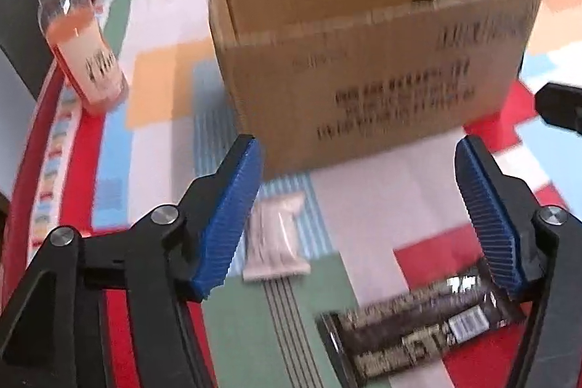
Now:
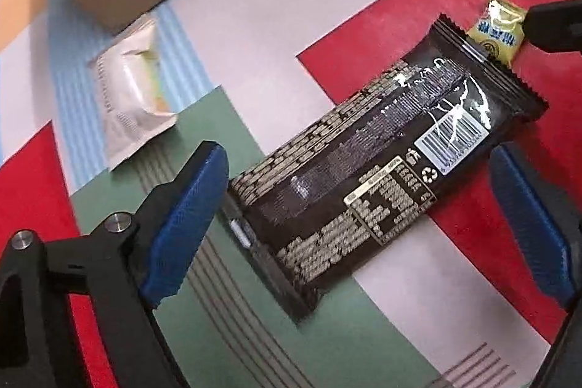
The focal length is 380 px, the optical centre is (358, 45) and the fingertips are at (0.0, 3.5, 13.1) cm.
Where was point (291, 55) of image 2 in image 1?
[389, 246]
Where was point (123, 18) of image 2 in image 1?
[274, 174]
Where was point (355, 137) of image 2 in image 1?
[418, 310]
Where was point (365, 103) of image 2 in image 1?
[429, 293]
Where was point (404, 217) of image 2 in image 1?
[430, 356]
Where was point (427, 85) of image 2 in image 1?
[465, 293]
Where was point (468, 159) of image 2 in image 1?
[474, 338]
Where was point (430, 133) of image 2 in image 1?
[458, 319]
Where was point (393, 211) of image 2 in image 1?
[426, 353]
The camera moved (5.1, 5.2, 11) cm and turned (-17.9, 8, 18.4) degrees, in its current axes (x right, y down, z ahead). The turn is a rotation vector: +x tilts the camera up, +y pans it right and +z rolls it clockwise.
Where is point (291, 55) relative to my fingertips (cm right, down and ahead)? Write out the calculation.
In image 1: (389, 246)
Lens distortion: too large to triangulate
Depth ≈ 17.7 cm
Right of the camera = (x - centre x) * depth / focal length = (291 - 358) * 17.7 / 380 = -3.1 cm
Down from the camera = (y - centre y) * depth / focal length = (55 - 45) * 17.7 / 380 = 0.5 cm
Offset = (right, down, depth) - fingertips = (-3.1, 0.5, 17.7) - (0.0, 3.5, 13.1) = (-3.1, -3.0, 4.6) cm
Between the fingers? no
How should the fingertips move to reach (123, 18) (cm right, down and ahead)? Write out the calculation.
In image 1: (274, 174)
Lens distortion: too large to triangulate
Depth ≈ 19.2 cm
Right of the camera ≈ -13.8 cm
Down from the camera ≈ -1.6 cm
Offset = (right, down, depth) - fingertips = (-13.8, -1.6, 19.2) - (0.0, 3.5, 13.1) = (-13.8, -5.1, 6.1) cm
Between the fingers? no
